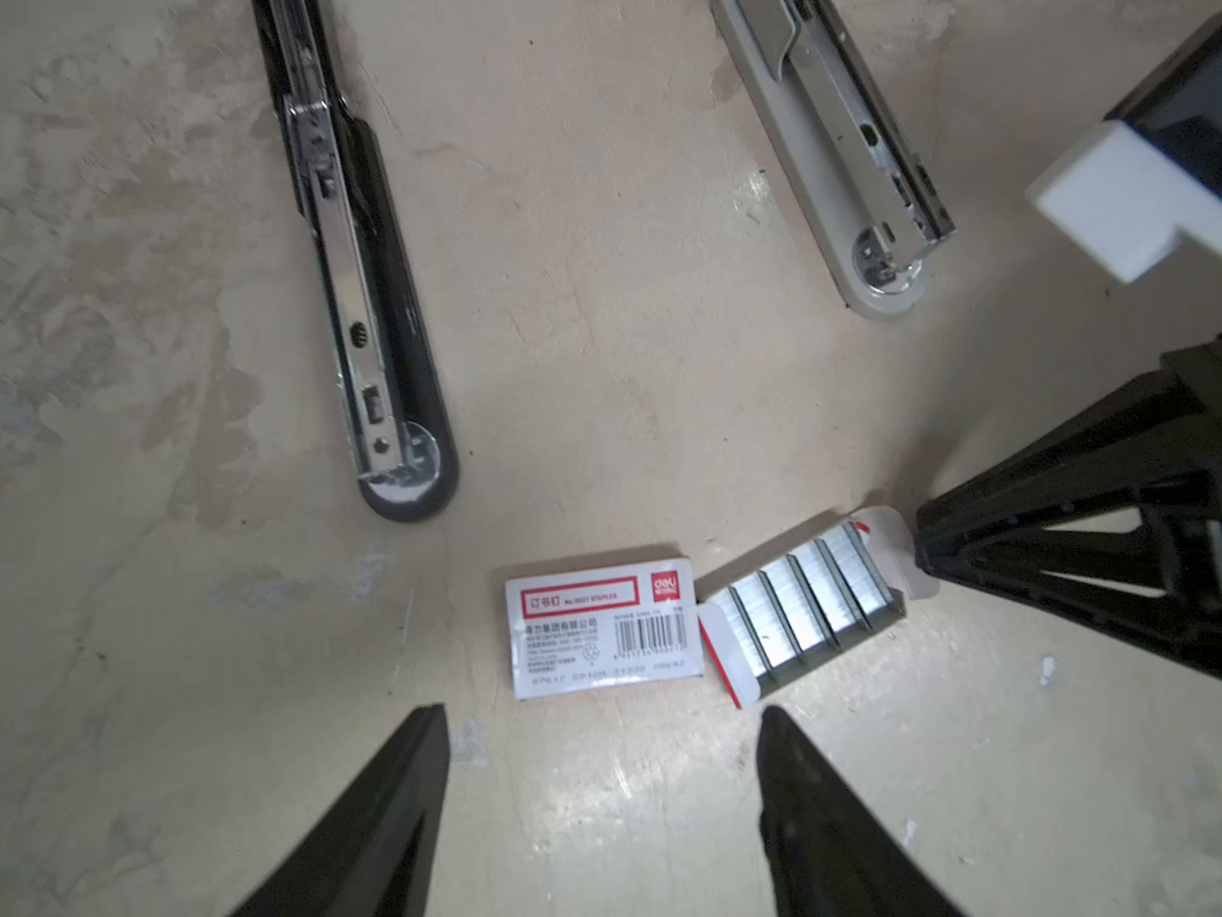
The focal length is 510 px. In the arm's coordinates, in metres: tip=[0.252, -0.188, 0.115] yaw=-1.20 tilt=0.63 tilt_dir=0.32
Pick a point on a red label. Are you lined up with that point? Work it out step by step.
Red label: at (603, 622)
Where the gripper would land if lowered vertically: (582, 639)
Offset right in the image ≈ 0.008 m
Offset up in the image ≈ 0.006 m
Image right, in the arm's axes = (cos(yaw), sin(yaw)) = (cos(-1.20), sin(-1.20)) = (0.362, -0.932)
Image up, in the arm's axes = (-sin(yaw), cos(yaw)) = (0.932, 0.362)
Move = offset right × image right + offset up × image up = 0.008 × (0.362, -0.932) + 0.006 × (0.932, 0.362) = (0.008, -0.005) m
New position = tip + move = (0.252, -0.188) + (0.008, -0.005) = (0.260, -0.193) m
Distance to move = √(0.008² + (-0.005)²) = 0.009 m
Lined up (within 0.02 m)? 0.009 < 0.02, so yes
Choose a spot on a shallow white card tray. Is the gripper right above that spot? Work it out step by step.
Shallow white card tray: at (722, 646)
Where the gripper would land if lowered vertically: (582, 639)
Offset right in the image ≈ 0.054 m
Offset up in the image ≈ -0.005 m
Image right, in the arm's axes = (cos(yaw), sin(yaw)) = (cos(-1.20), sin(-1.20)) = (0.362, -0.932)
Image up, in the arm's axes = (-sin(yaw), cos(yaw)) = (0.932, 0.362)
Move = offset right × image right + offset up × image up = 0.054 × (0.362, -0.932) + (-0.005) × (0.932, 0.362) = (0.015, -0.052) m
New position = tip + move = (0.252, -0.188) + (0.015, -0.052) = (0.267, -0.240) m
Distance to move = √(0.015² + (-0.052)²) = 0.054 m
Lined up (within 0.02 m)? 0.054 ≥ 0.02, so no
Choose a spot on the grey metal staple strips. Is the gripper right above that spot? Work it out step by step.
Grey metal staple strips: at (804, 609)
Where the gripper would land if lowered vertically: (582, 639)
Offset right in the image ≈ 0.086 m
Offset up in the image ≈ 0.007 m
Image right, in the arm's axes = (cos(yaw), sin(yaw)) = (cos(-1.20), sin(-1.20)) = (0.362, -0.932)
Image up, in the arm's axes = (-sin(yaw), cos(yaw)) = (0.932, 0.362)
Move = offset right × image right + offset up × image up = 0.086 × (0.362, -0.932) + 0.007 × (0.932, 0.362) = (0.038, -0.078) m
New position = tip + move = (0.252, -0.188) + (0.038, -0.078) = (0.290, -0.266) m
Distance to move = √(0.038² + (-0.078)²) = 0.087 m
Lined up (within 0.02 m)? 0.087 ≥ 0.02, so no
